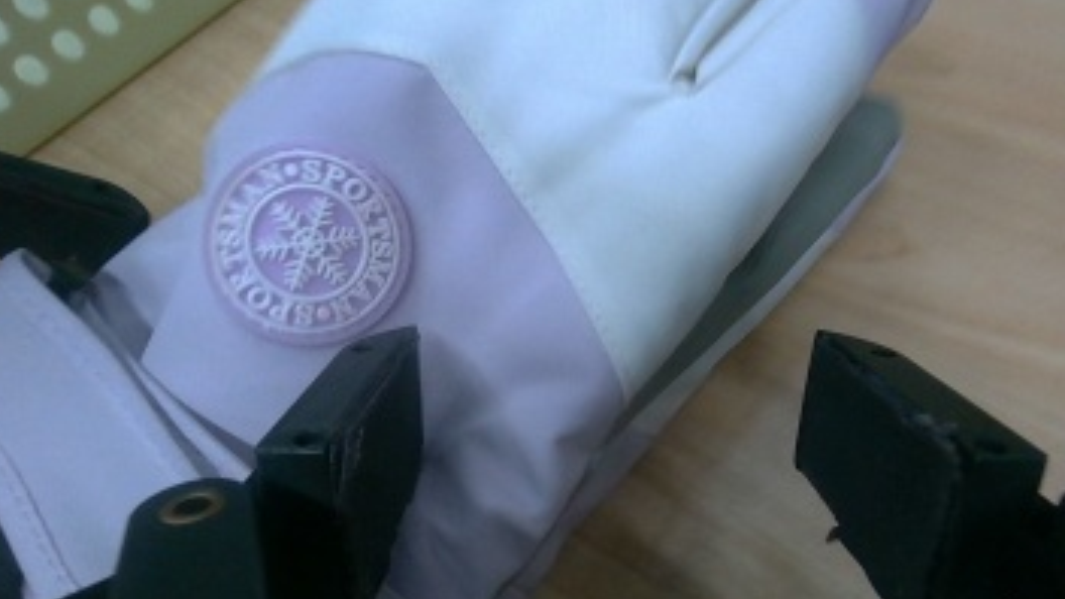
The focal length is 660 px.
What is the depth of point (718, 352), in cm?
12.8
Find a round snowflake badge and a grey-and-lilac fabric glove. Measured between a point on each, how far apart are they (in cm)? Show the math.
Round snowflake badge: pixel (310, 228), depth: about 9.0 cm
Grey-and-lilac fabric glove: pixel (509, 158), depth: about 9.5 cm
Gap in the image plane: about 2.9 cm
Depth gap = 9.5 - 9.0 = 0.5 cm
Total distance = sqrt(gap in the image plane^2 + depth gap^2) = sqrt(2.9^2 + 0.5^2) = 2.9 cm
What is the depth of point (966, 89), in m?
0.179
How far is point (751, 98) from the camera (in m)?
0.098
